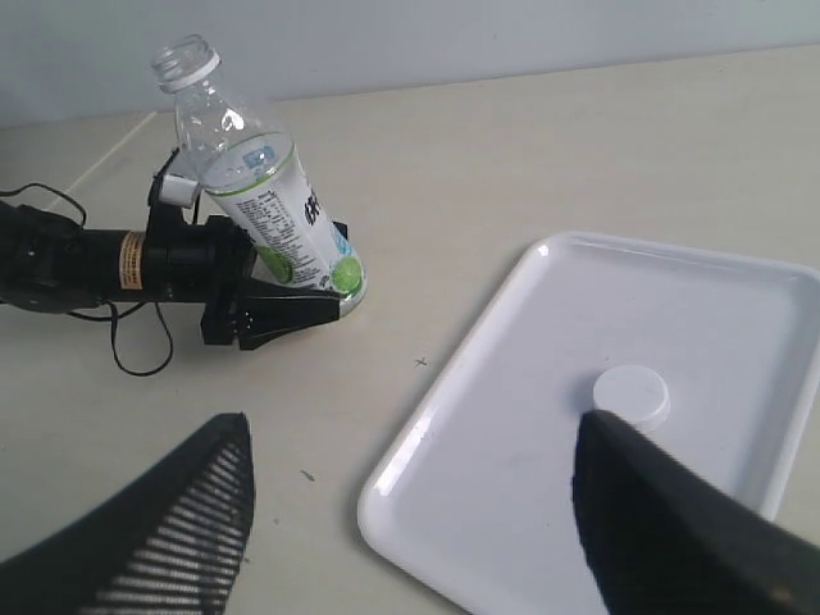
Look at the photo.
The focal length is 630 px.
Expressed in the hand's own frame, the displacement to the bottle is 10.1 cm left, 0.9 cm up and 29.8 cm forward.
Centering the claw on the white tray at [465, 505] means moving it 3.2 cm right and 16.5 cm down.
Only counting the approach direction, the white tray is forward of the fingertip plane by 18.8 cm.
